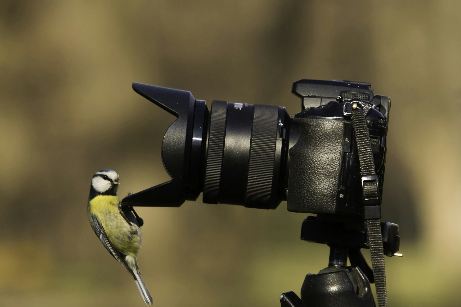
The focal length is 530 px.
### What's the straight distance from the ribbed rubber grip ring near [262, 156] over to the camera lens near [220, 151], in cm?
approx. 3.4 cm

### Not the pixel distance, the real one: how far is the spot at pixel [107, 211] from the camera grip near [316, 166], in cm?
approx. 17.9 cm

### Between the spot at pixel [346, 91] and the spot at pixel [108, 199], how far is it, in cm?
approx. 21.5 cm

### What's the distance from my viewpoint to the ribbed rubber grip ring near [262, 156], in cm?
approx. 42.5 cm

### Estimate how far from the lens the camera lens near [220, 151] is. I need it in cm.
approx. 42.8 cm

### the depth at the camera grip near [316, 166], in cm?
approx. 40.5 cm

